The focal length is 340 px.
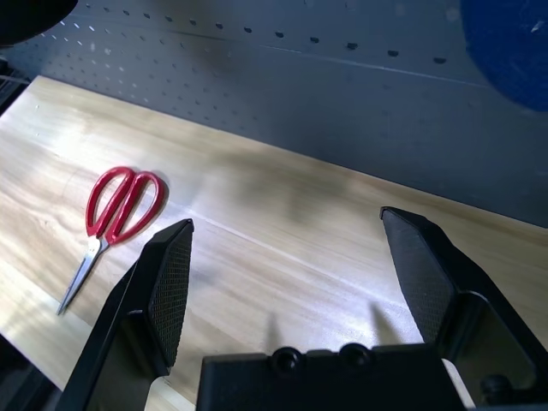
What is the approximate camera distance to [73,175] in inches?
14.92

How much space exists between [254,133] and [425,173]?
156 millimetres

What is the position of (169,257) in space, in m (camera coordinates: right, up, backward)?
(-0.031, -0.016, -0.106)

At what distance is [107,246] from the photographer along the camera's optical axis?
320 mm

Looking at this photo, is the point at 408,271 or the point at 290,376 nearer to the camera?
the point at 290,376

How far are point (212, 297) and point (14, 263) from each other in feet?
0.730

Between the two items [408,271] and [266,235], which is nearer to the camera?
[408,271]

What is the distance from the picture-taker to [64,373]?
0.264 metres

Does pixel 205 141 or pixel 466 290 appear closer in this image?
pixel 466 290

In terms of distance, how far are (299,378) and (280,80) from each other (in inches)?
8.03

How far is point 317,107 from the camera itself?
236mm

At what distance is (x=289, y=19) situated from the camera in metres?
0.180

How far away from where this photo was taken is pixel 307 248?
279mm

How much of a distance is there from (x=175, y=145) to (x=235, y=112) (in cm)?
9.4

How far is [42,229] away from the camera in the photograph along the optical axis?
0.354m

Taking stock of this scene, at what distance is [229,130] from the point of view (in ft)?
1.129

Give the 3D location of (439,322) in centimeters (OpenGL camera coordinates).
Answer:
(4.5, -3.1, -8.8)

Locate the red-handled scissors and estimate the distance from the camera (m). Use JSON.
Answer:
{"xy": [121, 205], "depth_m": 0.338}
